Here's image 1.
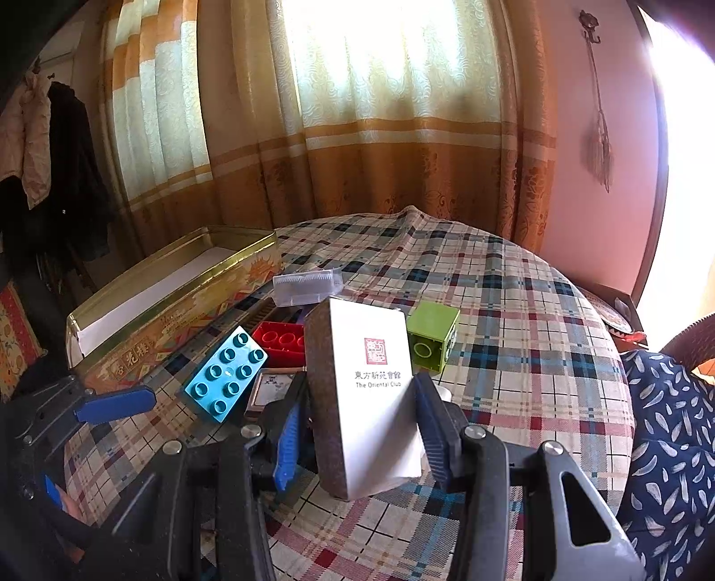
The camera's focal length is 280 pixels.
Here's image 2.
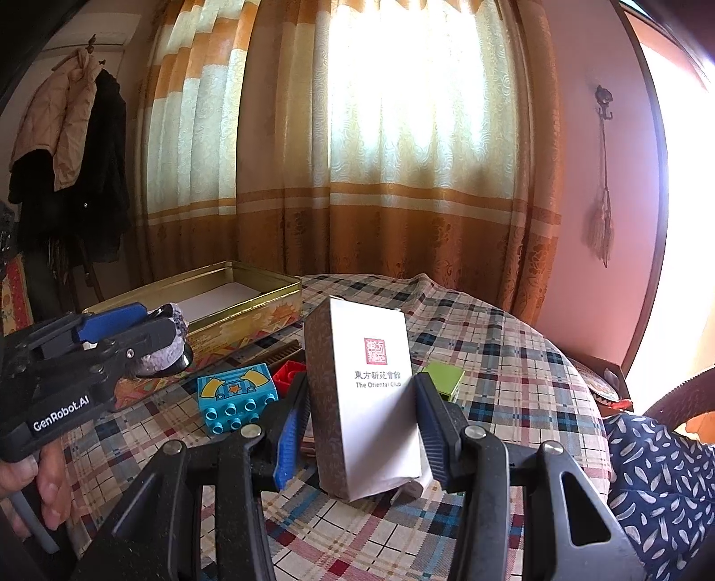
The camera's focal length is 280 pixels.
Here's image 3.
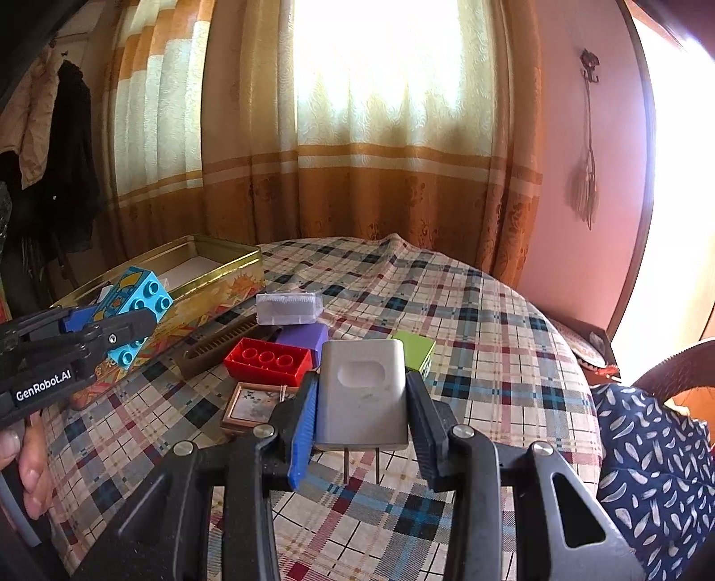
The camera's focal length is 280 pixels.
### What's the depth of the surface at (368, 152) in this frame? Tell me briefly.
Around 60.3 cm.

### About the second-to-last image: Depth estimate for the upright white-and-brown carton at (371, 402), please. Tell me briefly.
Roughly 9.5 cm from the viewpoint.

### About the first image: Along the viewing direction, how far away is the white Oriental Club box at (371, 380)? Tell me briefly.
Depth: 9.9 cm.

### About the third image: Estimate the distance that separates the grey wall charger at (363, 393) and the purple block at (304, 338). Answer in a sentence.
I'd say 12.7 cm.

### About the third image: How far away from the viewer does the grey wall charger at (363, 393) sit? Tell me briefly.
About 10.4 cm.

